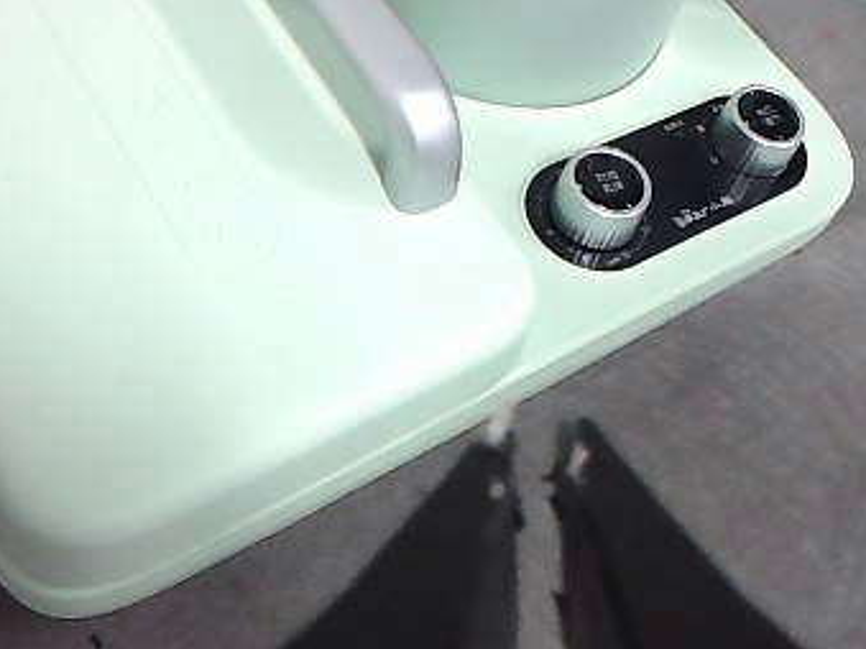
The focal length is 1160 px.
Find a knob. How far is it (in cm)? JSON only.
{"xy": [604, 187], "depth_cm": 41.6}
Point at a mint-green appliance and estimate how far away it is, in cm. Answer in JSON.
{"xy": [149, 244], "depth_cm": 33.3}
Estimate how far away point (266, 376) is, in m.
0.318
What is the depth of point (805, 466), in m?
0.454
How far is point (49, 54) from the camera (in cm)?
36.3
